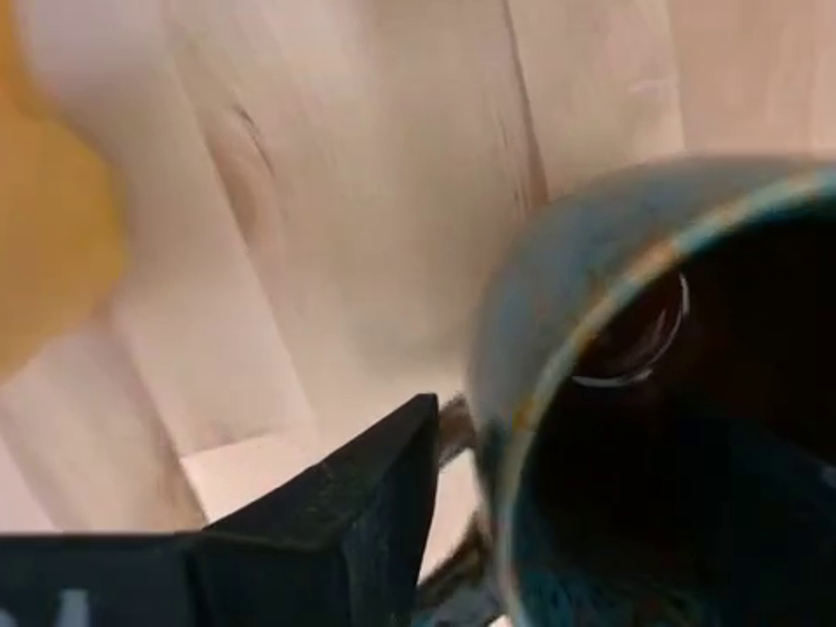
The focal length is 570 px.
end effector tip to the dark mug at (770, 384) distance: 0.084 m
